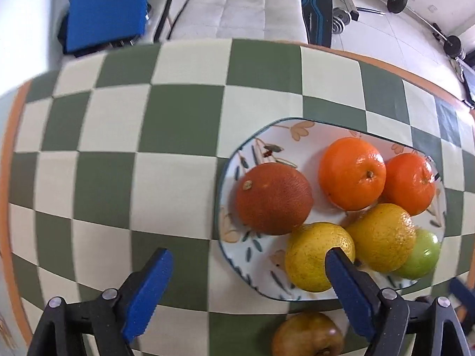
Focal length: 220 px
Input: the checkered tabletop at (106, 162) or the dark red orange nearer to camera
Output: The dark red orange.
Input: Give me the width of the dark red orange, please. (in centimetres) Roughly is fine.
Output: 6 centimeters.
